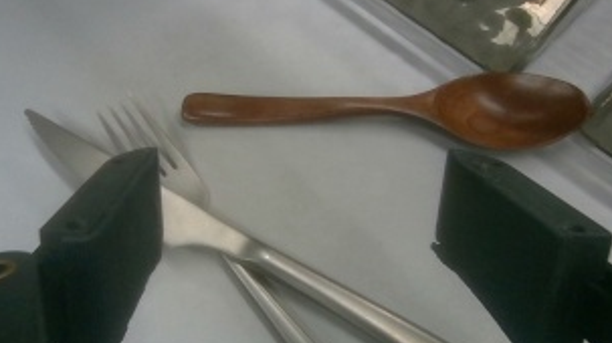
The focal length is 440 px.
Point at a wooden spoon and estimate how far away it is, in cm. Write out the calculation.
Position in the image: (507, 109)
Endpoints: (182, 110), (588, 110)
Span in pixels = 588 − 182 = 406 px
Real span ≈ 18.0 cm
Distance from the camera = focal length × real span / span in pixels = 440 × 18.0 / 406 = 19.5 cm
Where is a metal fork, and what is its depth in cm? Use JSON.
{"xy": [142, 136], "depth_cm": 21.3}
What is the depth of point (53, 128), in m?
0.197
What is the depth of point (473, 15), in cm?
20.4
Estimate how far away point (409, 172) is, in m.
0.199
